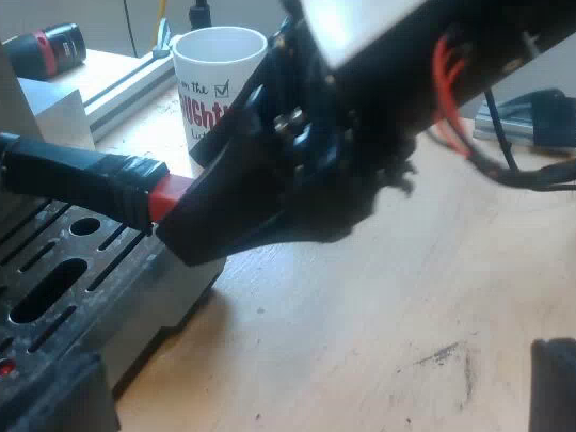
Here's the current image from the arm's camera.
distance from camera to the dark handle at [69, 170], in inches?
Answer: 11.4 inches
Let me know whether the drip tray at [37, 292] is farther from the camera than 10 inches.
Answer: yes
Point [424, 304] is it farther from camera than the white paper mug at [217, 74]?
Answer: no
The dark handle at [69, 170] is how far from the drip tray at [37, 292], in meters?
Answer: 0.116 meters
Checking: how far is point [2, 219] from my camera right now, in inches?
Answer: 16.8 inches
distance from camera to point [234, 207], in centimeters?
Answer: 24.2 centimeters
